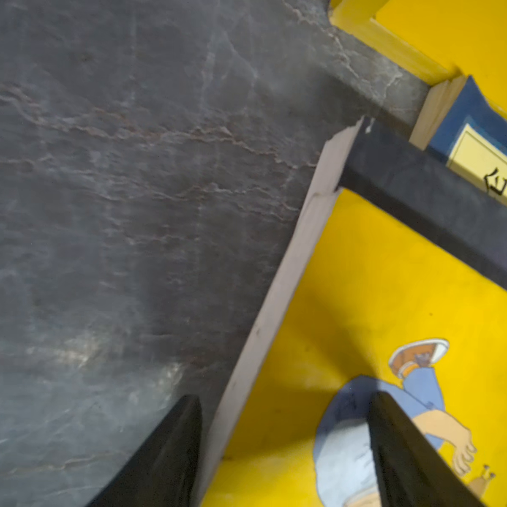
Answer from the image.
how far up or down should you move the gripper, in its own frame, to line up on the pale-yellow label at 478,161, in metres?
Up 0.064 m.
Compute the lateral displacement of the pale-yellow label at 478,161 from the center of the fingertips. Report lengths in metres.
Right 0.088 m.
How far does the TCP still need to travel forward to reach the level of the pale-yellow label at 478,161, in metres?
0.065 m.
